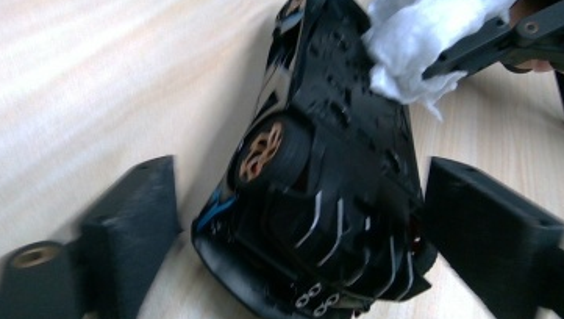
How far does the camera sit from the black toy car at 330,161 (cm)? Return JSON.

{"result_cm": 8.3}

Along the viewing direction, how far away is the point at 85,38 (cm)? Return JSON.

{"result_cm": 12.2}

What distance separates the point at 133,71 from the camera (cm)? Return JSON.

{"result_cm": 12.5}

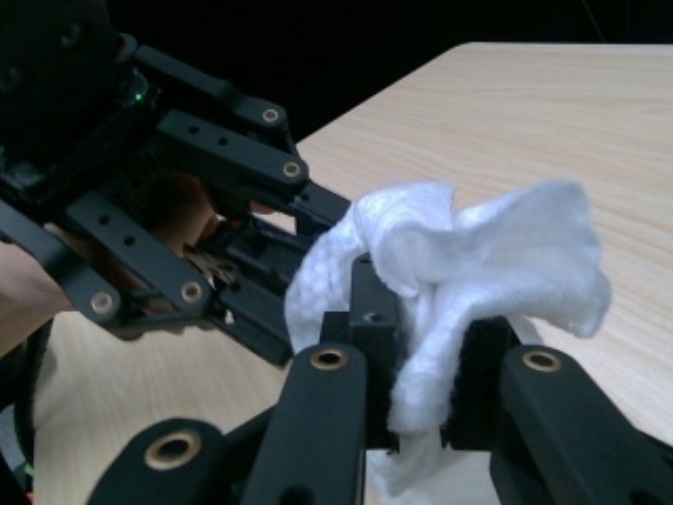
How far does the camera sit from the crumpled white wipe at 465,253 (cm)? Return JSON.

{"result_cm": 8.2}

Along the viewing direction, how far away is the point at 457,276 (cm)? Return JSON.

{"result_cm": 8.2}

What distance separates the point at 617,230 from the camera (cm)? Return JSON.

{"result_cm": 25.6}

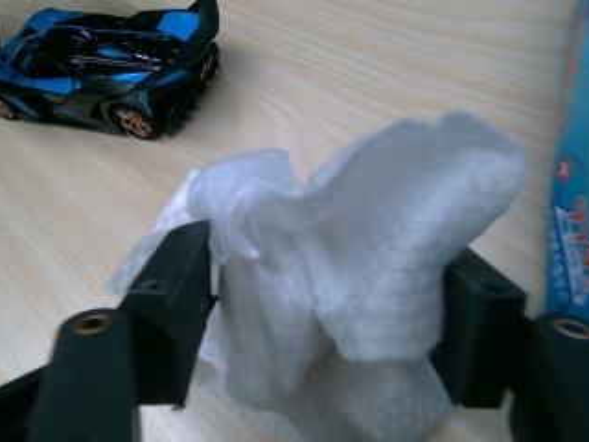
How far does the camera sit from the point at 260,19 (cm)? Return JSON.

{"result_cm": 22.7}

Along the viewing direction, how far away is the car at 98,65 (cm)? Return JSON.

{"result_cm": 18.1}

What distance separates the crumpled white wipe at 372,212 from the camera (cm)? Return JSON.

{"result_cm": 8.9}

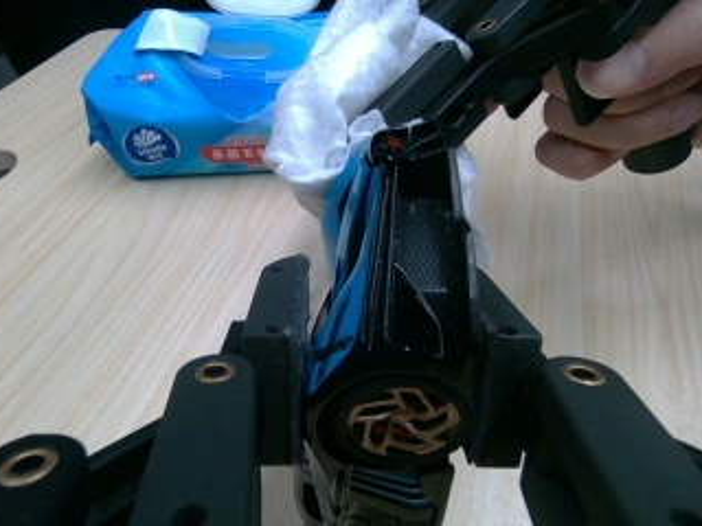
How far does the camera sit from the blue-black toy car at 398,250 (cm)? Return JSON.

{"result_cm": 8.0}

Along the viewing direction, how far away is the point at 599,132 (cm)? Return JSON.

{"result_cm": 17.1}

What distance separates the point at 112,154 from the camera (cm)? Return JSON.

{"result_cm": 30.3}

